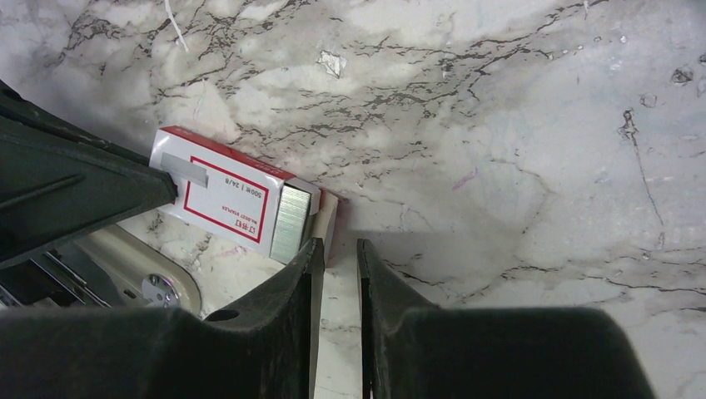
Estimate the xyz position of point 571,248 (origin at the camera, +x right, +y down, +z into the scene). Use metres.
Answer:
(0.073, 0.016, 0.122)

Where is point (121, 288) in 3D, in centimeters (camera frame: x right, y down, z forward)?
(-13.3, 5.0, 20.3)

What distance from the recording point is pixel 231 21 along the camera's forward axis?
0.15 meters

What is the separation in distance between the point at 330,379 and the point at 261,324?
0.14m

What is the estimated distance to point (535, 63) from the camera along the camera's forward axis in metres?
0.11

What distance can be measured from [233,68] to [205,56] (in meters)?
0.02

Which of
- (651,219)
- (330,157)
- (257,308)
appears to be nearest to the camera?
(257,308)

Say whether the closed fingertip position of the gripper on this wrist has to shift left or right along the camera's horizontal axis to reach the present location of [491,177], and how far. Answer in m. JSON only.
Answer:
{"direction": "right", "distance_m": 0.053}

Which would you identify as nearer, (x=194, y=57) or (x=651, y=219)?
(x=651, y=219)

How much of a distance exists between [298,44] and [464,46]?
0.06 meters

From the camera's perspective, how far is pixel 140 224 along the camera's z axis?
0.677 ft

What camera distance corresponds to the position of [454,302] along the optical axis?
0.464 ft

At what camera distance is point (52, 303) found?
0.23m

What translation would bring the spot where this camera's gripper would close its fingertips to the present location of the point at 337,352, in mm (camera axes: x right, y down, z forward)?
(-3, 54, 26)

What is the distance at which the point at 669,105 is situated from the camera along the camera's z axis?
10.1 centimetres

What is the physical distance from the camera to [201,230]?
188 millimetres

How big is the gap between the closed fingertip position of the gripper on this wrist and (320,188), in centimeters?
2.6

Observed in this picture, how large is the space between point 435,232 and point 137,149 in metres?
0.16

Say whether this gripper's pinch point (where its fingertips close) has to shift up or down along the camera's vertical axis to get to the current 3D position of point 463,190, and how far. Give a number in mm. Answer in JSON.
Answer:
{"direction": "up", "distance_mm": 23}

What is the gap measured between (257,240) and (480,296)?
97 mm

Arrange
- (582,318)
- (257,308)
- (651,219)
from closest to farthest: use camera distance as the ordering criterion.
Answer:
(582,318), (257,308), (651,219)

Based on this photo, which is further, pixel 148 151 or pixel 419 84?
pixel 148 151

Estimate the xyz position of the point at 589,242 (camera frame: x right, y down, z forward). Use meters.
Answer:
(0.078, 0.014, 0.119)

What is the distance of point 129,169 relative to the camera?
156 mm

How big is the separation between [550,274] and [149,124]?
0.634ft

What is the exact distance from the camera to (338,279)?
0.16 metres

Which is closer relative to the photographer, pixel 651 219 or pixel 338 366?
pixel 651 219
